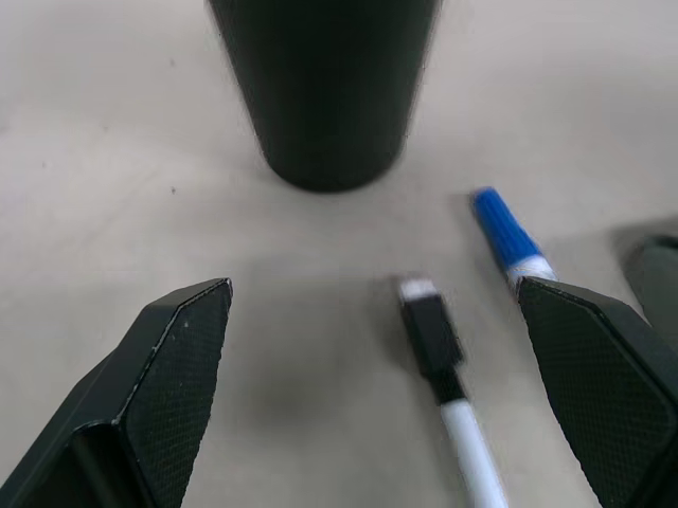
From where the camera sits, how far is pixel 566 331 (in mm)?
79

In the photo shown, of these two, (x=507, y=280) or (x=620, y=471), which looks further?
(x=507, y=280)

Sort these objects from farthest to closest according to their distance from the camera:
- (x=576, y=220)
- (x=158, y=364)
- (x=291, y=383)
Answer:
(x=576, y=220) → (x=291, y=383) → (x=158, y=364)

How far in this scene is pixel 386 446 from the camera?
116 millimetres

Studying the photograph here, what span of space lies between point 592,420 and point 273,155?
0.408 feet

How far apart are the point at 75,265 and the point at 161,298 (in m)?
0.09

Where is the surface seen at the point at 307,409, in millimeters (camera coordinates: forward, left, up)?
(119, 9, -43)

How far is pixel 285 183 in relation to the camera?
6.27 inches

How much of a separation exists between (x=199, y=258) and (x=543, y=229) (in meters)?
0.12

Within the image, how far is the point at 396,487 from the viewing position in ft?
0.36

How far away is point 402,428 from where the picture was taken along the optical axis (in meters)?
0.12

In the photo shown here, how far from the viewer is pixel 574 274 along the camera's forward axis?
140mm

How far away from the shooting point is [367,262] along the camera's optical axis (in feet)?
0.47

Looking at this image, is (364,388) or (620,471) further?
(364,388)

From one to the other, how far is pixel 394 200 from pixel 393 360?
0.198ft

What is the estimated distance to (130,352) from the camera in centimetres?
6.5

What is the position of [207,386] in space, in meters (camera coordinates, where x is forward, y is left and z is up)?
(0.083, 0.026, -0.026)

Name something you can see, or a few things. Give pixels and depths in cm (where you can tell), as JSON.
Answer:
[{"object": "cup", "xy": [323, 86]}, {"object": "dark-ended marker", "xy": [436, 361], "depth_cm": 11.9}]
